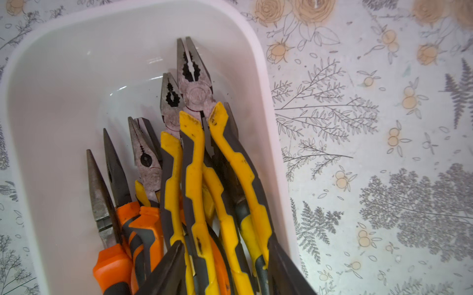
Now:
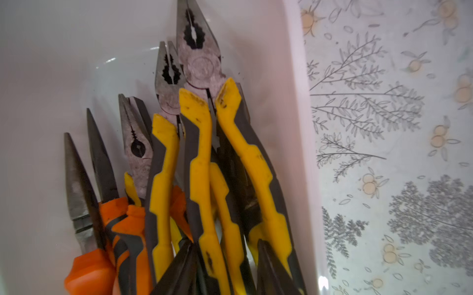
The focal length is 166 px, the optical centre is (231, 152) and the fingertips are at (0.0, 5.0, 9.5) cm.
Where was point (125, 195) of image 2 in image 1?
[136, 199]
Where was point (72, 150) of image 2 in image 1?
[93, 163]
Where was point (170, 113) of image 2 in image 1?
[174, 130]
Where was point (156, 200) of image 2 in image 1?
[169, 198]
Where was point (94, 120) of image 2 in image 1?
[110, 138]
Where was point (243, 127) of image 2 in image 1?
[230, 139]
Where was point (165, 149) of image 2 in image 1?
[173, 159]
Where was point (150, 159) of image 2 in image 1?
[156, 168]
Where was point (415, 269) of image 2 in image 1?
[386, 250]
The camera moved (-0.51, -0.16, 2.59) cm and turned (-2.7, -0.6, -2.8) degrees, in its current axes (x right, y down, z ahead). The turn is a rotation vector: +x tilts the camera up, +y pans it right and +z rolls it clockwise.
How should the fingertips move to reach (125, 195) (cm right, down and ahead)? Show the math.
Same point in image 1: (136, 199)
Lens distortion: small
Without the rotation = (136, 199) rotated by (2.7, 0.6, 2.8) degrees = (137, 186)
Parallax in x = 137 − 125 = 12 px
Pixels from centre = 137 − 231 = -94 px
Depth = (focal length × move right − pixels from centre × move ahead) ÷ parallax = (166 × (-0.51) − (-94) × 2.59) ÷ 12 = (-84.66 − (-243.46)) ÷ 12 = 158.8 ÷ 12 = 13.2 cm
Right of the camera ≈ -8.4 cm
Down from the camera ≈ 3.2 cm
Offset = (right, down, depth) − fingertips = (-8.4, 3.2, 13.2) − (0.0, 5.0, 9.5) = (-8.4, -1.8, 3.7) cm
Is that point where the fingertips would close? no
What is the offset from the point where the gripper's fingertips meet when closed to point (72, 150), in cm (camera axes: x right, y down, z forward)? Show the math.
Same point in image 1: (93, 163)
Lens distortion: small
Without the rotation = (93, 163) rotated by (2.7, 0.6, 2.8) degrees = (96, 148)
Parallax in x = 96 − 72 = 24 px
Pixels from centre = 96 − 231 = -135 px
Depth = (focal length × move right − pixels from centre × move ahead) ÷ parallax = (166 × (-0.51) − (-135) × 2.59) ÷ 24 = (-84.66 − (-349.65)) ÷ 24 = 264.99 ÷ 24 = 11.0 cm
Right of the camera = (x − centre x) × depth ÷ focal length = (72 − 231) × 11.0 ÷ 166 = -10.5 cm
Down from the camera = (y − centre y) × depth ÷ focal length = (150 − 152) × 11.0 ÷ 166 = -0.1 cm
Offset = (right, down, depth) − fingertips = (-10.5, -0.1, 11.0) − (0.0, 5.0, 9.5) = (-10.5, -5.1, 1.5) cm
Is that point where the fingertips would close? no
